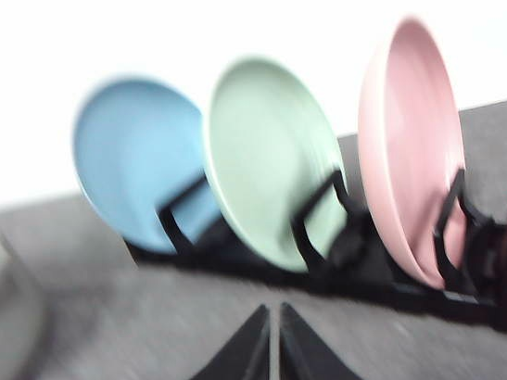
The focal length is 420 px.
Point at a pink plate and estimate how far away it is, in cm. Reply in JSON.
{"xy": [410, 144], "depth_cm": 35.7}
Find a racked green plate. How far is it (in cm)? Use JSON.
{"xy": [271, 158], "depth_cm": 41.1}
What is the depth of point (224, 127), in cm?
35.4
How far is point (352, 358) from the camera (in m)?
0.307
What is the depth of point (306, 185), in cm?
44.2
